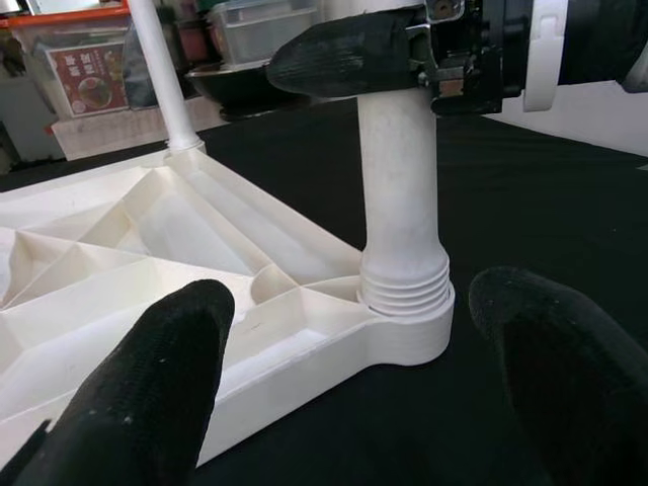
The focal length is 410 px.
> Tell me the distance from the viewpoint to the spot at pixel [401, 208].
0.215 meters.
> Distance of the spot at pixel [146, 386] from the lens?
0.063 meters.
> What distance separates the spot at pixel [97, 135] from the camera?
0.958 meters.
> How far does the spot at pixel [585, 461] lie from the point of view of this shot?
0.065 meters.
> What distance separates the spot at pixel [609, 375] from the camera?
0.061 meters.
